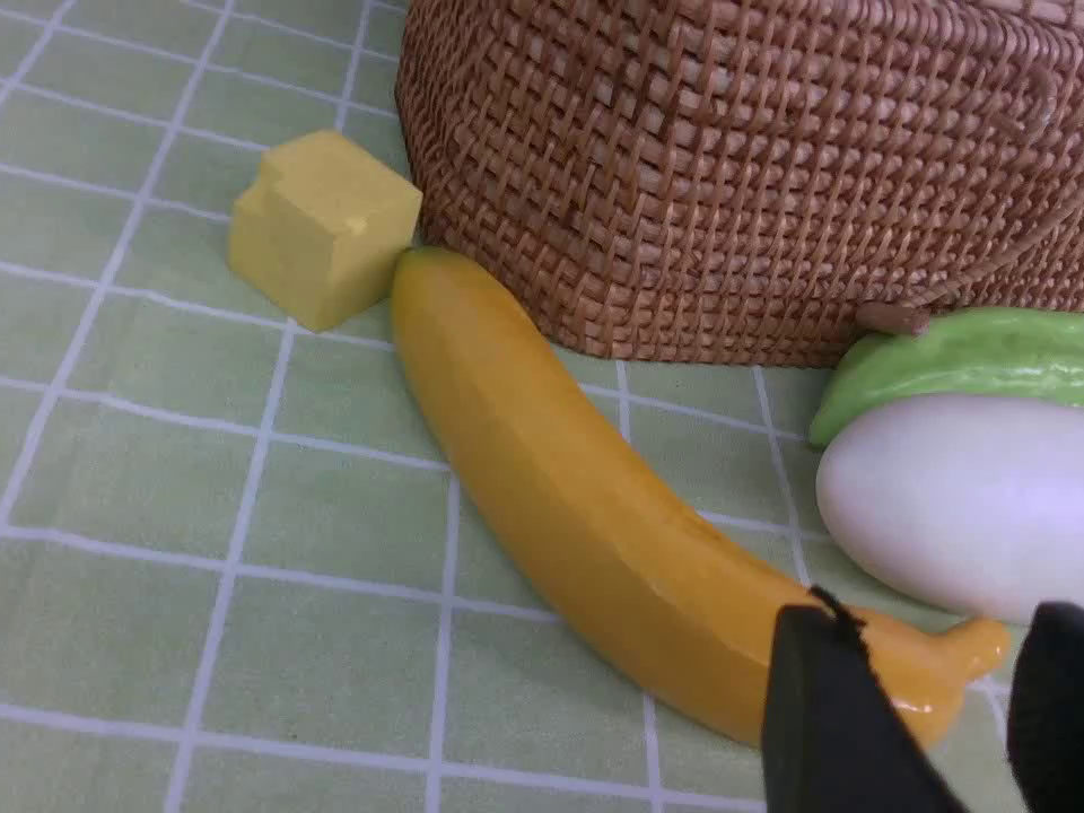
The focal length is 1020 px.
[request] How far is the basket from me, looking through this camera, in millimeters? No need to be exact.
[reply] 271
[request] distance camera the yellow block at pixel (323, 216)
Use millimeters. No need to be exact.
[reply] 259
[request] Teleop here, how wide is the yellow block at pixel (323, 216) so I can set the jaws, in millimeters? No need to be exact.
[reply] 45
